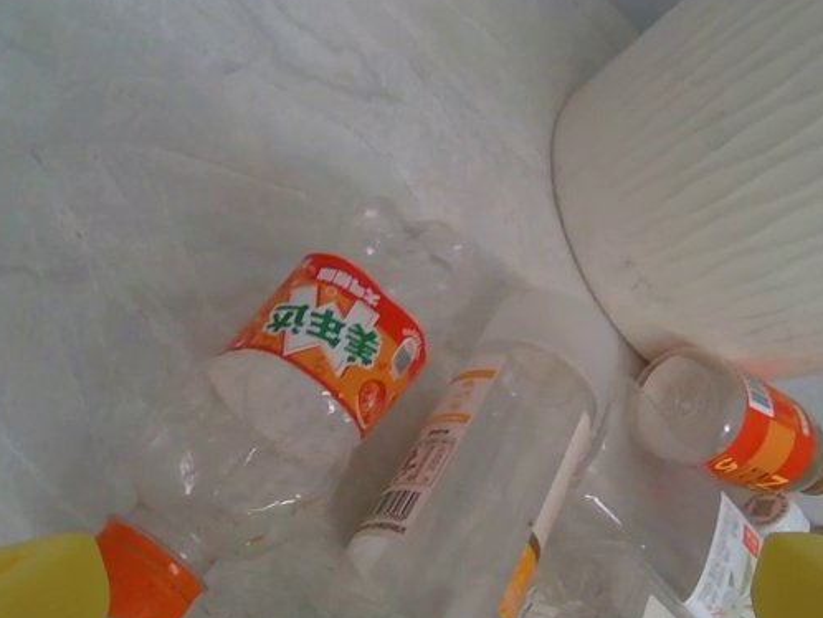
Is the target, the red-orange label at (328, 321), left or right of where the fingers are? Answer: The answer is left.
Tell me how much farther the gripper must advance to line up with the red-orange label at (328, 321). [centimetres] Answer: 10.0 cm ahead.
